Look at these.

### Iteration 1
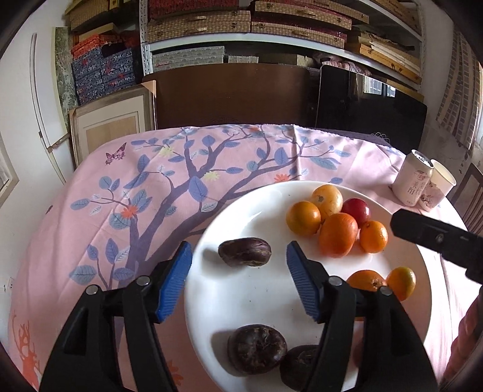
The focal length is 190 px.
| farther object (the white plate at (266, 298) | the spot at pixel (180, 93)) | the spot at pixel (180, 93) |
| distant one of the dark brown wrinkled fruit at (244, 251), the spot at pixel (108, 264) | the spot at pixel (108, 264) |
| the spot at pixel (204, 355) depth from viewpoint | 9 cm |
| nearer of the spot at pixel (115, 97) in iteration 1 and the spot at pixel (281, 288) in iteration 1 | the spot at pixel (281, 288) in iteration 1 |

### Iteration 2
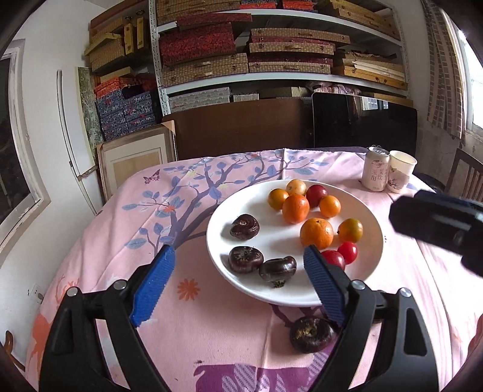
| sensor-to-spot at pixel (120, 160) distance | 108 cm |
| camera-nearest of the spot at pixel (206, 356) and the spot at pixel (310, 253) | the spot at pixel (310, 253) |
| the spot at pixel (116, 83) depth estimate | 96 cm |
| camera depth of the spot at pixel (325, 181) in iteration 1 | 27 cm |

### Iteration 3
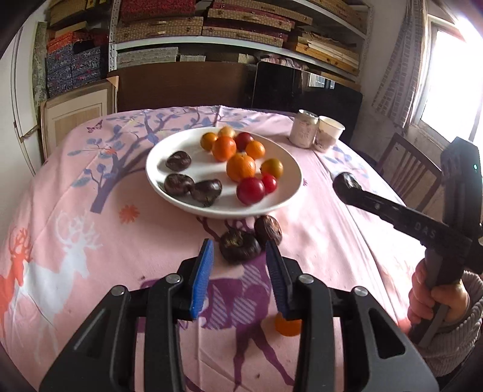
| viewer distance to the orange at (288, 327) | 13 cm |

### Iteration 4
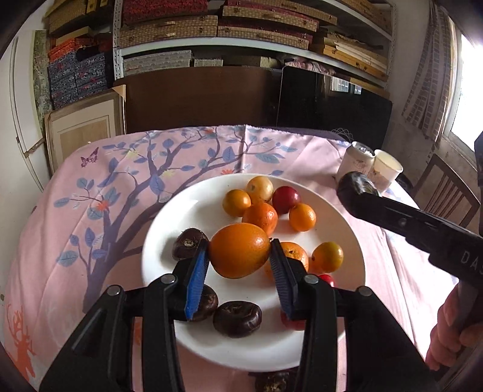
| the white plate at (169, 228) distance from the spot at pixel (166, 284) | 14 cm |
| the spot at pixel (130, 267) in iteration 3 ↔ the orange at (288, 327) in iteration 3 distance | 18 cm |
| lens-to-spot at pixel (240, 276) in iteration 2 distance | 20 cm |
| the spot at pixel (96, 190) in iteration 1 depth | 25 cm |
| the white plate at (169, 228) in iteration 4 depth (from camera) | 21 cm |
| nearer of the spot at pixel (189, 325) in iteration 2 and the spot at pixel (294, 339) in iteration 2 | the spot at pixel (294, 339) in iteration 2 |
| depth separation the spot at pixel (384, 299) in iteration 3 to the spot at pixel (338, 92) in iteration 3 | 92 cm |
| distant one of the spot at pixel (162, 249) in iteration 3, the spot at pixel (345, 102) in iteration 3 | the spot at pixel (345, 102) in iteration 3 |
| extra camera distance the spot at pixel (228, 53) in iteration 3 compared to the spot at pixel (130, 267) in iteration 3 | 77 cm |
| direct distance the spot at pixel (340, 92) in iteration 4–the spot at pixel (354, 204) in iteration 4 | 114 cm |
